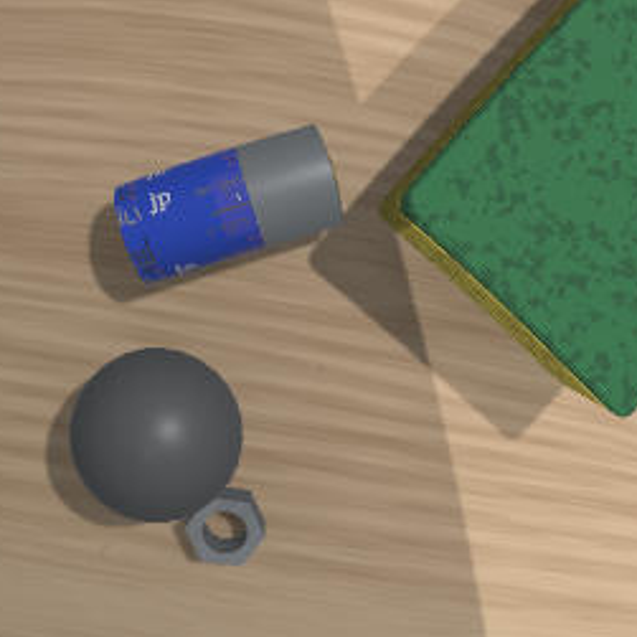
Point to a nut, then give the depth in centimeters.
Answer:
(237,544), 18.8 centimeters

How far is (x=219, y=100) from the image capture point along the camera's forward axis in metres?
0.180

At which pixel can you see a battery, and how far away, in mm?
(229, 204), 158 mm

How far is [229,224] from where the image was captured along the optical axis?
160 millimetres

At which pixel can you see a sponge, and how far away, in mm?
(628, 161), 147 mm

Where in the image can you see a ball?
(156, 435)

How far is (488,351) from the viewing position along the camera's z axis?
0.627ft

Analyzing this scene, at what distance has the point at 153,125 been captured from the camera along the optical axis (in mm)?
180
